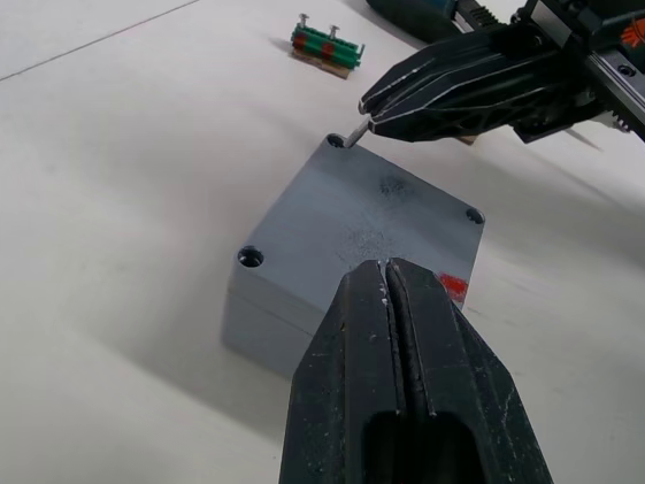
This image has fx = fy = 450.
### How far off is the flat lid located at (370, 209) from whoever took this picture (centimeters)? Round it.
16 centimeters

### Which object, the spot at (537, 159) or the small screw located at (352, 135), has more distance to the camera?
the spot at (537, 159)

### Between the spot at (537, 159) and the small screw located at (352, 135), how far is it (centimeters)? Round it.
19 centimeters

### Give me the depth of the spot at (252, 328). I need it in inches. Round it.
6 inches

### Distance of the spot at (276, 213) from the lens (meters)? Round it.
0.15 meters

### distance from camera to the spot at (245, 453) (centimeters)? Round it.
15 centimeters

